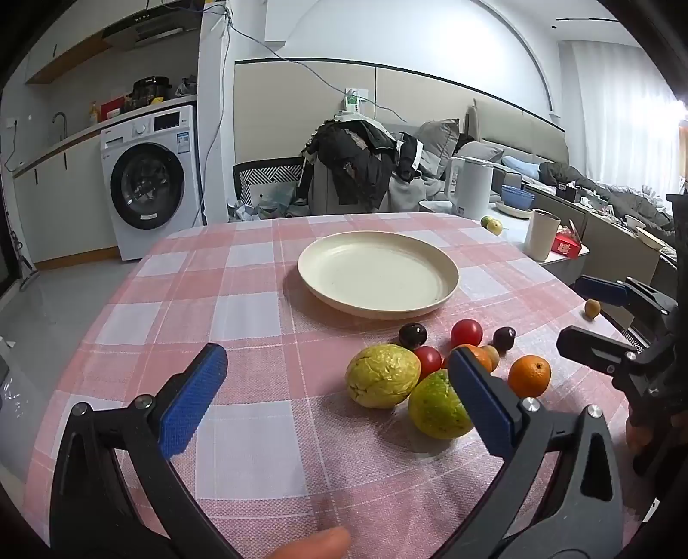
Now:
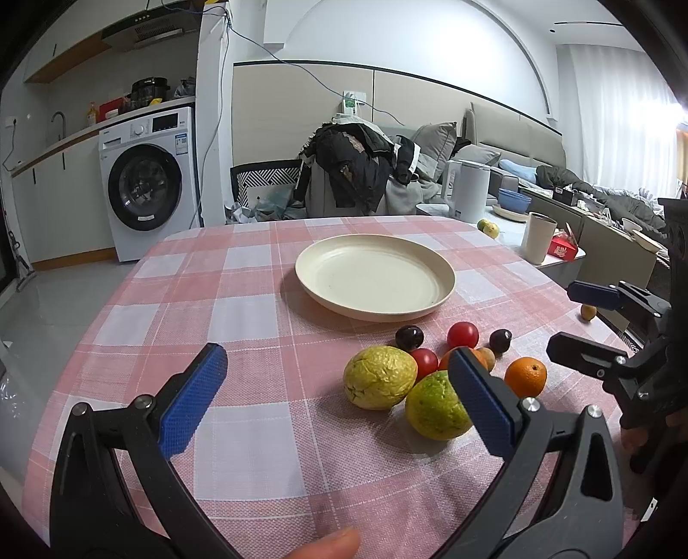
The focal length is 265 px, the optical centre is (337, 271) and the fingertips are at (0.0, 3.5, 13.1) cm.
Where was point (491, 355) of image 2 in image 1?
[495, 353]
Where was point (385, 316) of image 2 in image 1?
[389, 314]
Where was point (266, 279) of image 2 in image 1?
[268, 277]
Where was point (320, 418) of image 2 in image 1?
[322, 417]
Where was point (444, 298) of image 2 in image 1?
[448, 295]
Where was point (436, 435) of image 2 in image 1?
[439, 434]
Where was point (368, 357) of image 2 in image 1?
[371, 356]
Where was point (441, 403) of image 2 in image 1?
[444, 402]
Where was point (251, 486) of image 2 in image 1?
[253, 485]
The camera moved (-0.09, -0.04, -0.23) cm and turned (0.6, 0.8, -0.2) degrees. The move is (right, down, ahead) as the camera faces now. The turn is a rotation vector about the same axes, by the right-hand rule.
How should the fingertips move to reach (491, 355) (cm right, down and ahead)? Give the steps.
In image 1: (495, 353)
Lens distortion: too large to triangulate
Estimated depth ≈ 19.2 cm
Right of the camera ≈ 13.4 cm
Down from the camera ≈ 7.3 cm
From the fingertips = (right, down, depth) - fingertips = (13.4, 7.3, 19.2) - (0.0, 3.5, 13.1) = (13.4, 3.8, 6.1) cm
If I closed now, would that point be between the fingertips? no
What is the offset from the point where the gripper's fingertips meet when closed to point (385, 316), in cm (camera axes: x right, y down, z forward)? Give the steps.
In image 1: (389, 314)
Lens distortion: small
Without the rotation = (389, 314) rotated by (-0.6, -0.8, 0.2) degrees = (385, 317)
Shift in y = 317 - 316 = 1 px, too small to triangulate
Estimated depth ≈ 25.1 cm
Right of the camera ≈ 4.7 cm
Down from the camera ≈ 4.4 cm
From the fingertips = (right, down, depth) - fingertips = (4.7, 4.4, 25.1) - (0.0, 3.5, 13.1) = (4.7, 0.9, 12.0) cm
If I closed now, would that point be between the fingertips? no
